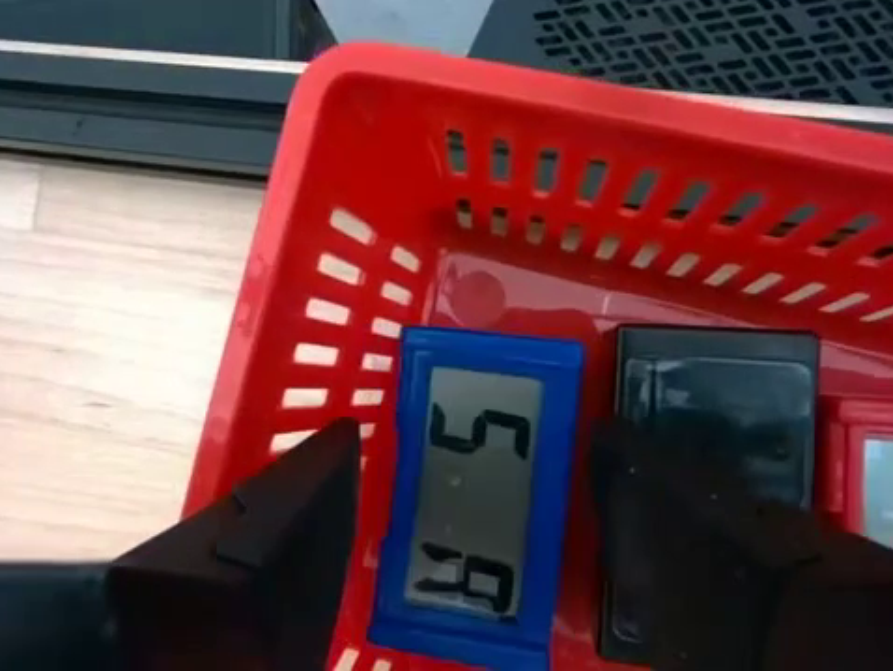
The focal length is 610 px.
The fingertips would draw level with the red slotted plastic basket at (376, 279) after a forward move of 1.7 cm.
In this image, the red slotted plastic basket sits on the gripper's left.
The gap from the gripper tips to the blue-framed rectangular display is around 1.1 cm.
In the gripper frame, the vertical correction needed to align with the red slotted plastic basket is 2.5 cm up.
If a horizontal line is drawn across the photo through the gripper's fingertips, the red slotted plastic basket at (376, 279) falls above it.
